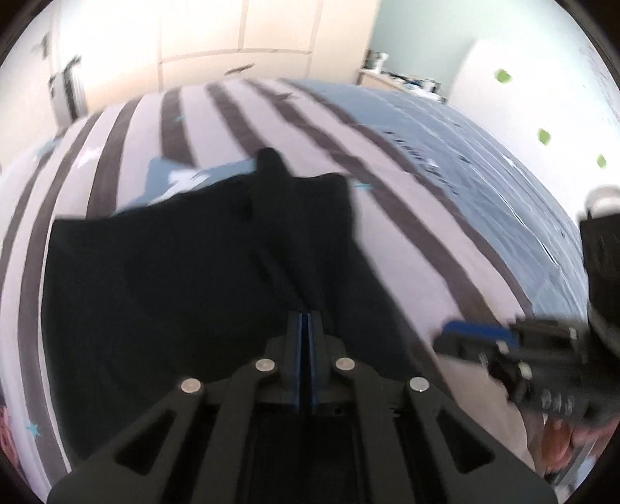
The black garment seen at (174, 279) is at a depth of 14.2 centimetres.
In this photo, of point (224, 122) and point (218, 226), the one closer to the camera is point (218, 226).
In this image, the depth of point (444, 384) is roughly 12.8 centimetres.
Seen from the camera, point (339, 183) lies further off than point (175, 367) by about 10.4 centimetres.
